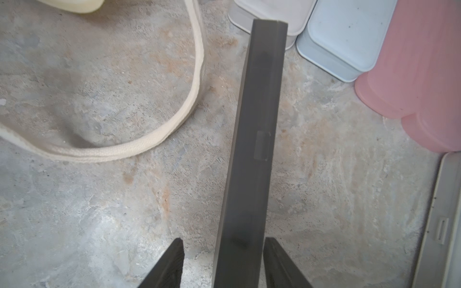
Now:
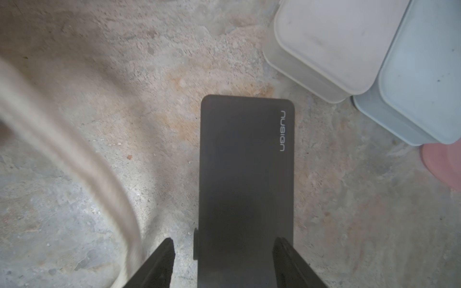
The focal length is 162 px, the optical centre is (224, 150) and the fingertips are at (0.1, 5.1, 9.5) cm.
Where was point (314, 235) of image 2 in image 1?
[274, 146]
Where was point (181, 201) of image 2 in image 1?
[168, 115]
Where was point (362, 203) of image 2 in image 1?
[311, 124]
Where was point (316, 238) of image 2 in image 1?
[276, 149]
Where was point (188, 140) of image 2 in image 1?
[174, 72]
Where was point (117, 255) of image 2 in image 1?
[116, 150]
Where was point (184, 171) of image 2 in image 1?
[170, 93]
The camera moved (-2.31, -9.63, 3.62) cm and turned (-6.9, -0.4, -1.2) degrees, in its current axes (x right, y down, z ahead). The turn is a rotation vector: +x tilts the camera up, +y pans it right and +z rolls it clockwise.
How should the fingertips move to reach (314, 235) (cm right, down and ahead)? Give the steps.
Same point in image 1: (274, 146)
Lens distortion: small
With the camera's turn undone = (274, 146) rotated by (6.9, 0.4, 1.2) degrees = (276, 127)
Disparity in y = 127 - 235 = -108 px
Pixels from centre = 127 - 150 = -23 px
Depth = (focal length * move down - pixels from centre * move ahead) / disparity = (162 * (-9.63) - (-23) * 3.62) / (-108) = (-1560.06 - (-83.26)) / (-108) = -1476.8 / (-108) = 13.7 cm
Right of the camera ~ 7.7 cm
Down from the camera ~ 6.7 cm
From the fingertips = (right, down, depth) - fingertips = (7.7, 6.7, 13.7) - (0.1, 5.1, 9.5) = (7.6, 1.6, 4.2) cm
Between the fingers? no
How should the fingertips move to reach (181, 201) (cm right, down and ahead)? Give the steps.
Same point in image 1: (168, 115)
Lens distortion: small
With the camera's turn undone = (168, 115) rotated by (6.9, 0.4, 1.2) degrees = (168, 93)
Disparity in y = 93 - 201 = -108 px
Pixels from centre = 93 - 150 = -57 px
Depth = (focal length * move down - pixels from centre * move ahead) / disparity = (162 * (-9.63) - (-57) * 3.62) / (-108) = (-1560.06 - (-206.34)) / (-108) = -1353.72 / (-108) = 12.5 cm
Right of the camera ~ -3.3 cm
Down from the camera ~ 3.6 cm
From the fingertips = (right, down, depth) - fingertips = (-3.3, 3.6, 12.5) - (0.1, 5.1, 9.5) = (-3.4, -1.5, 3.0) cm
Between the fingers? no
